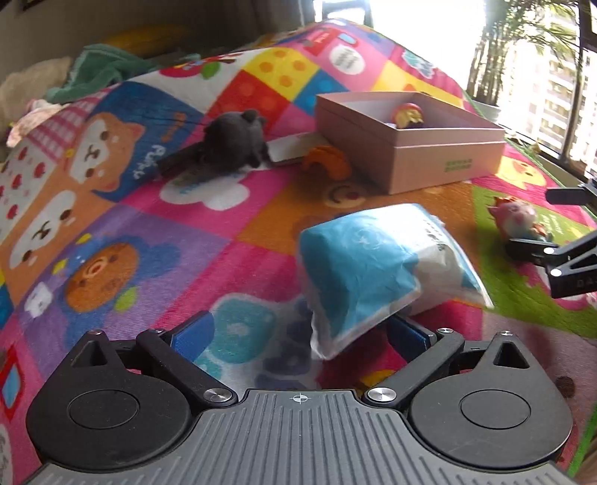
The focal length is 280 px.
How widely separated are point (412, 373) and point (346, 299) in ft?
0.18

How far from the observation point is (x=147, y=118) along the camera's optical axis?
358 mm

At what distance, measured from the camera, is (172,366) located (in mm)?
71

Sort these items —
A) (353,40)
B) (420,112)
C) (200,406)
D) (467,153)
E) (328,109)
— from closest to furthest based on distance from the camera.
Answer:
(200,406), (467,153), (328,109), (420,112), (353,40)

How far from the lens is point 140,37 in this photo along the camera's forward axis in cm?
63.0

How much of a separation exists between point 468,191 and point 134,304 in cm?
34.9

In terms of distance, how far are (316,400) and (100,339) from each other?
0.08 m

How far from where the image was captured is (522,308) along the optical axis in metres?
0.15

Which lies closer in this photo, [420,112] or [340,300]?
[340,300]

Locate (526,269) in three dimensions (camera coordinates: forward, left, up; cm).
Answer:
(18.0, -19.6, -2.0)

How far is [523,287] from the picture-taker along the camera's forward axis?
0.17 metres

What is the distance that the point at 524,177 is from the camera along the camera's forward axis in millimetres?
310

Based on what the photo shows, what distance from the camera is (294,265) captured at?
0.21m

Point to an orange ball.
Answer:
[328,164]

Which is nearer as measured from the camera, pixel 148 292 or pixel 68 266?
pixel 148 292

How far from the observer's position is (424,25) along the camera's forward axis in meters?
1.68

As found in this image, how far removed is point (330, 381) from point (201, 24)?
1144 mm

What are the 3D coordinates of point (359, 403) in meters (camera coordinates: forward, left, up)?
(0.059, -0.015, -0.038)
